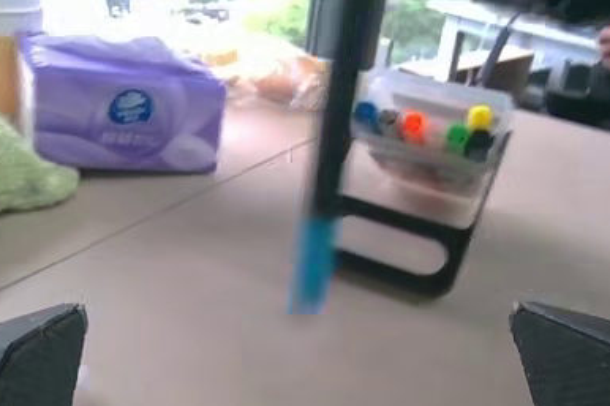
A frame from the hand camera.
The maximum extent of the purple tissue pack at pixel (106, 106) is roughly 11.6 centimetres.
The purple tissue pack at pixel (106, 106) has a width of 7.8 centimetres.
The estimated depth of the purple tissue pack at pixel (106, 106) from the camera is 35.5 centimetres.
